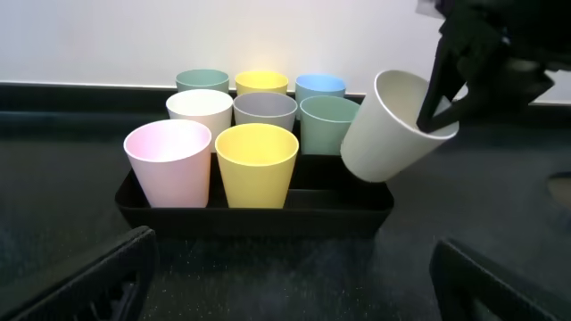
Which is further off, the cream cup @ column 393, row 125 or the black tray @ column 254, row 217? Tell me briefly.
The black tray sits farther back.
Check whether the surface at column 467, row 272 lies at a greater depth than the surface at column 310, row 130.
No
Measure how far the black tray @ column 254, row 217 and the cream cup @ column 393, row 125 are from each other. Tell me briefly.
Just about 14 centimetres.
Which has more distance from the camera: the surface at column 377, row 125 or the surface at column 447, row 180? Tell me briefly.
The surface at column 447, row 180 is further away.
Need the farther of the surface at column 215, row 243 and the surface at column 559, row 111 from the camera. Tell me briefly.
The surface at column 559, row 111 is further away.
